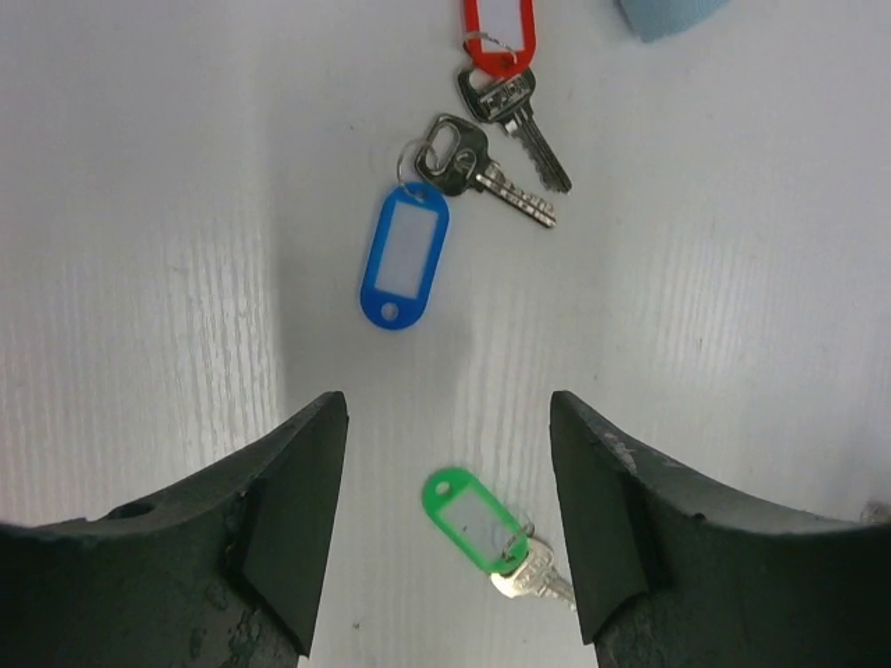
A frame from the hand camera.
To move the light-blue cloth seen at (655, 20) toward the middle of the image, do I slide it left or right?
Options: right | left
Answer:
left
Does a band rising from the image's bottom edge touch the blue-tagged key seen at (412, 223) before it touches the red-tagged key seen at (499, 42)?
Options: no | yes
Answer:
yes
